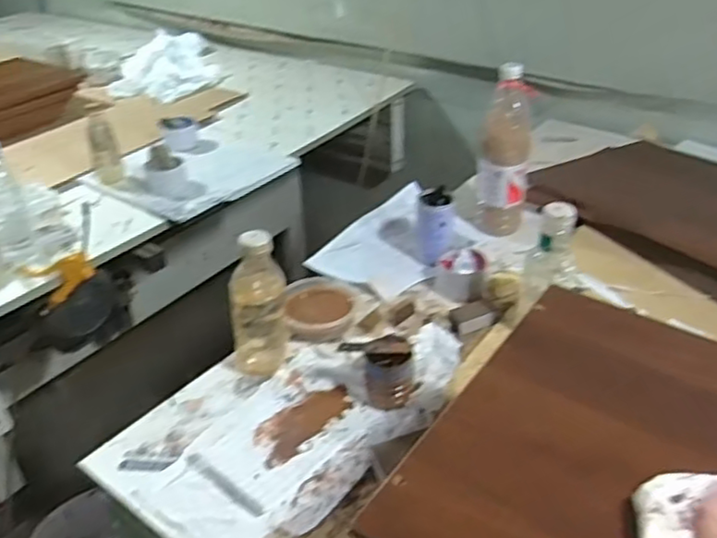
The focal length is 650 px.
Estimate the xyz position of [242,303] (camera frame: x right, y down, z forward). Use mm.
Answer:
(-154, 46, 864)

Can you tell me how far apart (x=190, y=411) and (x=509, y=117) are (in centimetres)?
70.3

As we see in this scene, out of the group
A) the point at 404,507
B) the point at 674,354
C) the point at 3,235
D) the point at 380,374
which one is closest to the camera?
the point at 404,507

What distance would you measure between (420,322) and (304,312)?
18.5 centimetres

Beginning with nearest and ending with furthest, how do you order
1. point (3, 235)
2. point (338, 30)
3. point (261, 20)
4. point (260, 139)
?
point (3, 235) < point (260, 139) < point (338, 30) < point (261, 20)

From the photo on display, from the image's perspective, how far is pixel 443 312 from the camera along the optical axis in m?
1.013

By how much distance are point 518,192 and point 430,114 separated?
0.774 meters

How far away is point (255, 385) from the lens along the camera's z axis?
35.76 inches

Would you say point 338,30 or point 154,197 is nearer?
point 154,197

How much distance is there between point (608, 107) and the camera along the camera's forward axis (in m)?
1.571

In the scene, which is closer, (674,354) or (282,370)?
(674,354)

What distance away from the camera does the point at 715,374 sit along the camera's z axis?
56.5 cm

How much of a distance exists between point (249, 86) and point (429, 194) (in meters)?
0.978

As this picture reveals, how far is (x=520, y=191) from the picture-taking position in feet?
3.892

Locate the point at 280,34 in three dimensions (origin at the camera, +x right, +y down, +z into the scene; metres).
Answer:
(-0.264, -0.793, 2.199)

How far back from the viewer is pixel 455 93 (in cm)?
181.5

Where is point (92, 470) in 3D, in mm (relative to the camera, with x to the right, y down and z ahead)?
(-320, 242, 782)

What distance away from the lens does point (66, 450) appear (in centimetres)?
188.5

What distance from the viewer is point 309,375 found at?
913 millimetres

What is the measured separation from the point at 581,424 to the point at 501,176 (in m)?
0.711

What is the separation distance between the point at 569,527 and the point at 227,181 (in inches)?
42.79

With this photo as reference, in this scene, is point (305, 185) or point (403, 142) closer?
point (403, 142)

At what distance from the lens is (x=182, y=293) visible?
6.738ft
